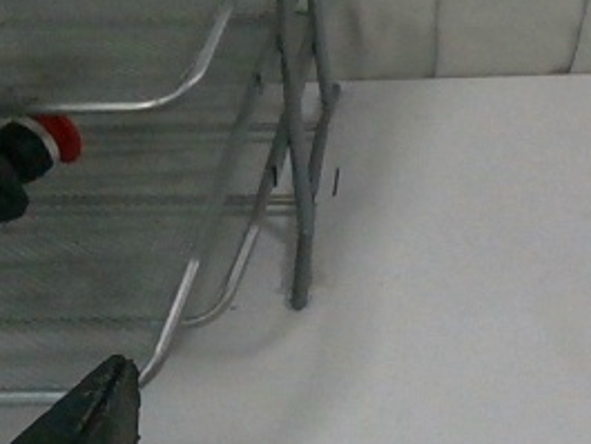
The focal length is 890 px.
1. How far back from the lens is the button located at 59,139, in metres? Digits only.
0.428
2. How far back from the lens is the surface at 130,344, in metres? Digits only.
0.501
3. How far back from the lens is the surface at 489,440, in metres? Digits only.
0.428
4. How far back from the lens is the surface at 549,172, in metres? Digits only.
0.607
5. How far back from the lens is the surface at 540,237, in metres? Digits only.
0.550
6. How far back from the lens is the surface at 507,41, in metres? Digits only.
0.700
